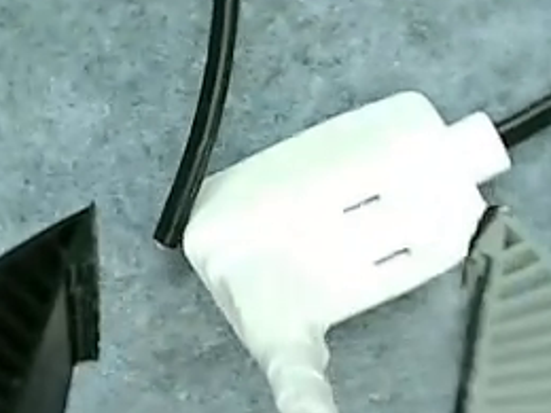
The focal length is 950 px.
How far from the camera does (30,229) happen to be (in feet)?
0.600

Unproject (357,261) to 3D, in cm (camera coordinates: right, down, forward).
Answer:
(1.4, 0.9, 16.8)

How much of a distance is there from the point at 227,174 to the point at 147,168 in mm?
16

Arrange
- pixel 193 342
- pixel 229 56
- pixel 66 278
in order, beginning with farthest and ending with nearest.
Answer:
pixel 193 342
pixel 229 56
pixel 66 278

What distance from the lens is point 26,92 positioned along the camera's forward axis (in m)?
0.171

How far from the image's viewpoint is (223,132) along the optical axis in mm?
178

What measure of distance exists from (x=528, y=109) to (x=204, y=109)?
0.059 meters

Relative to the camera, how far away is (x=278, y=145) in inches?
6.92

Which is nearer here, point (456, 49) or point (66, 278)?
point (66, 278)

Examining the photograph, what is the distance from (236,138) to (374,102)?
1.02 inches

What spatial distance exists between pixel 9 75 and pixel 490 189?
9.2cm

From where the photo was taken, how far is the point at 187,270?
7.44 inches

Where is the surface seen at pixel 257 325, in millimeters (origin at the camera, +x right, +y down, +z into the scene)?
(-3, 19, 159)

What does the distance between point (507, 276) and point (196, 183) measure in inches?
2.79

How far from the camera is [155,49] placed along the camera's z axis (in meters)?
0.170

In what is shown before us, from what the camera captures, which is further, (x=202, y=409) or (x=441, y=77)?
(x=202, y=409)

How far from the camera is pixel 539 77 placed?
0.178 meters

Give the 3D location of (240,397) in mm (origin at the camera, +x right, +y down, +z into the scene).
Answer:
(-7, 39, 202)

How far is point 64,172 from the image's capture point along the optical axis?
0.178m

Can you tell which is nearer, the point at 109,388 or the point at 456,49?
the point at 456,49

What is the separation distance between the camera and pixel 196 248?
17.2 cm

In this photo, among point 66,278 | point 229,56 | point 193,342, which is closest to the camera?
point 66,278

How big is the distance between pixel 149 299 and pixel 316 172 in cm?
4.7
